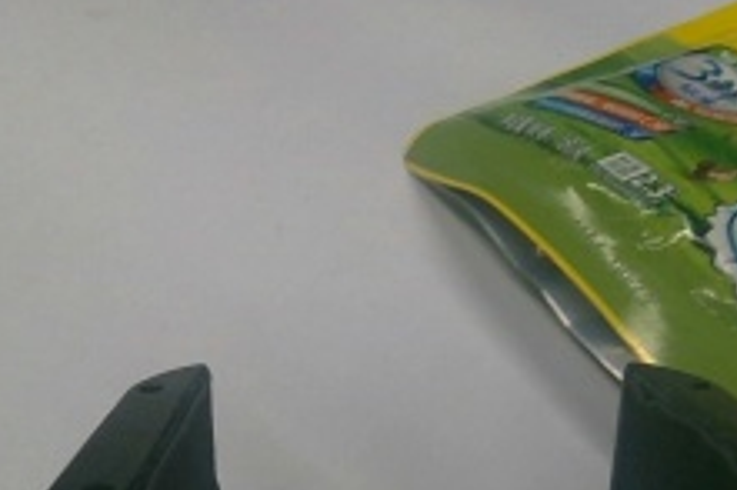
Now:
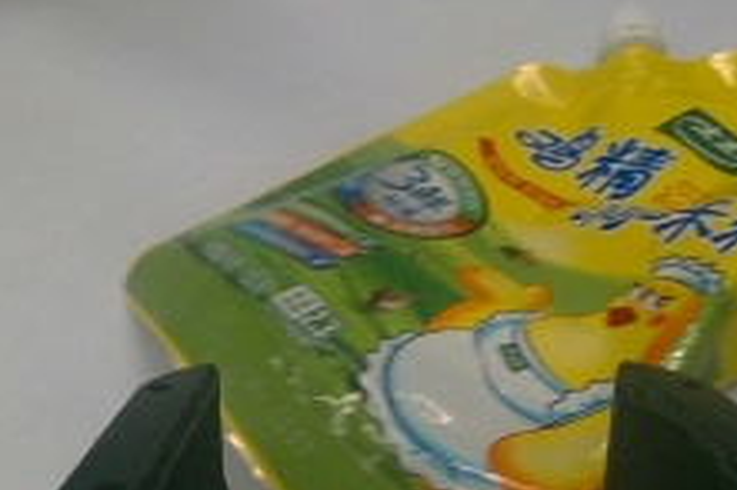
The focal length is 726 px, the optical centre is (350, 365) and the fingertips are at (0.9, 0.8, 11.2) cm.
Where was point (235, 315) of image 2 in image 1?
[558, 175]
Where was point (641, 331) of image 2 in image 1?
out of view
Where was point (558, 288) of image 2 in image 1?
out of view
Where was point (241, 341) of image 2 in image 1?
[572, 197]
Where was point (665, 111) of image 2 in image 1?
out of view
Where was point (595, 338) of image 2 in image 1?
out of view
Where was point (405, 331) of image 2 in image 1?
out of view
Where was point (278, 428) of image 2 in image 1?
[621, 274]
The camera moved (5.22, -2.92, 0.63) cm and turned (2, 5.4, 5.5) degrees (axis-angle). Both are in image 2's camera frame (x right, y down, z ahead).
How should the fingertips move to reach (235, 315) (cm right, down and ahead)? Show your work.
Same point in image 1: (558, 175)
Lens distortion: small
Without the rotation = (558, 175) rotated by (-2, -5.4, -5.5) degrees = (467, 190)
Disparity in x = 467 - 235 = 232 px
Pixels from centre = 467 - 350 = 117 px
Depth = (focal length * move right - pixels from centre * move ahead) / disparity = (726 * 5.22 - 117 * 0.63) / 232 = (3789.72 - 73.71) / 232 = 3716.01 / 232 = 16.0 cm
Right of the camera = (x - centre x) * depth / focal length = (235 - 350) * 16.0 / 726 = -2.5 cm
Down from the camera = (y - centre y) * depth / focal length = (315 - 365) * 16.0 / 726 = -1.1 cm
From the fingertips = (right, down, depth) - fingertips = (-2.5, -1.1, 16.0) - (0.9, 0.8, 11.2) = (-3.4, -1.9, 4.8) cm
Between the fingers? no
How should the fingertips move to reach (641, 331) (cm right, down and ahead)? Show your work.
Same point in image 1: out of view, so can't triangulate
Estimated depth ≈ 14.7 cm
Right of the camera = (x - centre x) * depth / focal length = (641 - 350) * 14.7 / 726 = 5.9 cm
Down from the camera = (y - centre y) * depth / focal length = (331 - 365) * 14.7 / 726 = -0.7 cm
From the fingertips = (right, down, depth) - fingertips = (5.9, -0.7, 14.7) - (0.9, 0.8, 11.2) = (5.0, -1.5, 3.5) cm
Between the fingers? no
